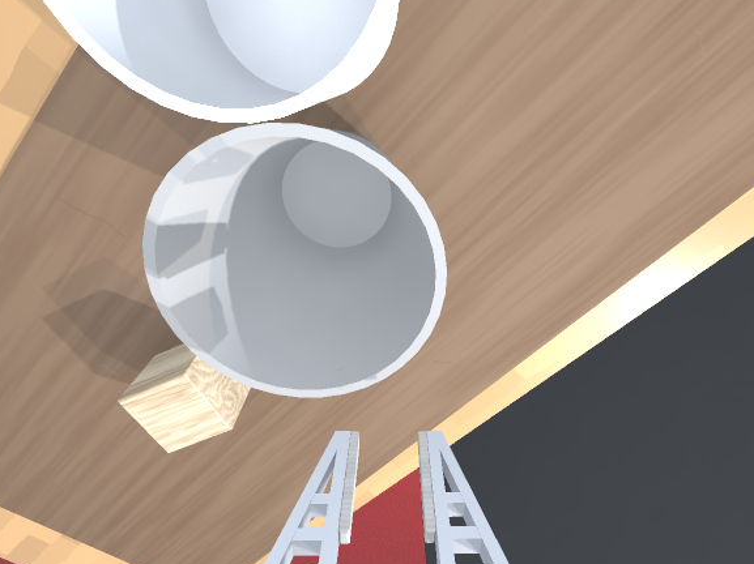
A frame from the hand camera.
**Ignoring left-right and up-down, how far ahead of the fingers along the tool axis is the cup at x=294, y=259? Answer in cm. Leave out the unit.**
8

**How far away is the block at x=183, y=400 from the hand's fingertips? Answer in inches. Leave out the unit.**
5

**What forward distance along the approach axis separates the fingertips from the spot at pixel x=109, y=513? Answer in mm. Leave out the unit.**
119

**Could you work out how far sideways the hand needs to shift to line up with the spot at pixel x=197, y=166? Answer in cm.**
left 4

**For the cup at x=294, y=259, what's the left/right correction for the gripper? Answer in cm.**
left 4

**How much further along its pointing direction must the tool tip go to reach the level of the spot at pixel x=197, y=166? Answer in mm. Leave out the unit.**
13

